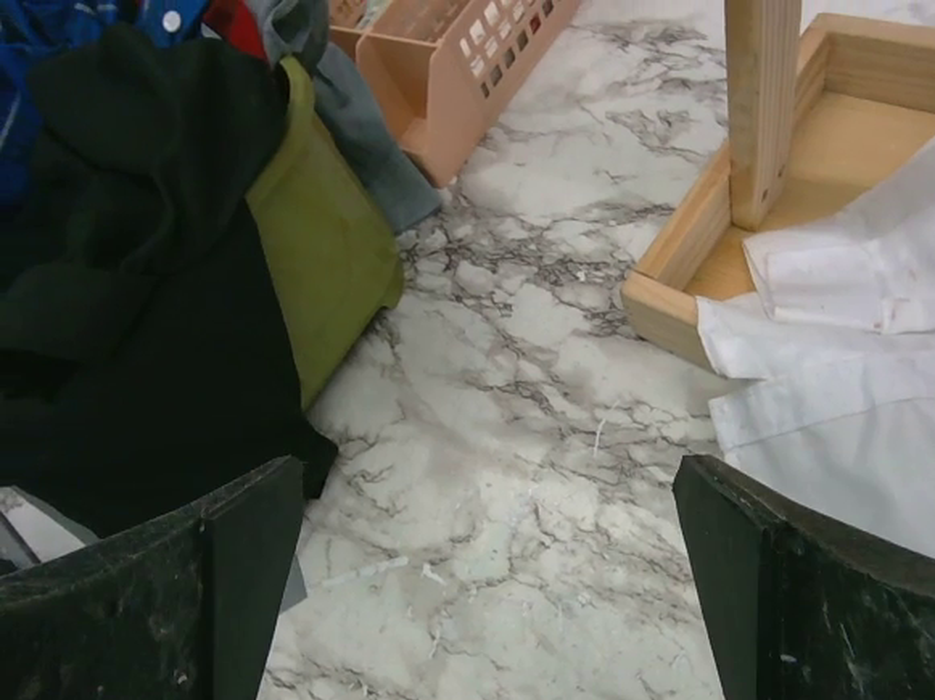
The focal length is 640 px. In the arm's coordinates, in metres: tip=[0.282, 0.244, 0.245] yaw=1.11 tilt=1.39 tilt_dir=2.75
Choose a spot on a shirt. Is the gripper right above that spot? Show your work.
Shirt: at (129, 322)
Spot straight below the gripper: (641, 613)
Offset right in the image ≈ -0.201 m
Offset up in the image ≈ 0.117 m
Image right, in the arm's axes = (cos(yaw), sin(yaw)) = (cos(1.11), sin(1.11)) = (0.445, 0.896)
Image up, in the arm's axes = (-sin(yaw), cos(yaw)) = (-0.896, 0.445)
Move = offset right * image right + offset up * image up = -0.201 * (0.445, 0.896) + 0.117 * (-0.896, 0.445) = (-0.194, -0.128) m
Target = tip + move = (0.282, 0.244) + (-0.194, -0.128) = (0.088, 0.116) m
Distance to move = sqrt((-0.194)^2 + (-0.128)^2) = 0.232 m
Lined up (within 0.02 m)? 0.232 >= 0.02, so no
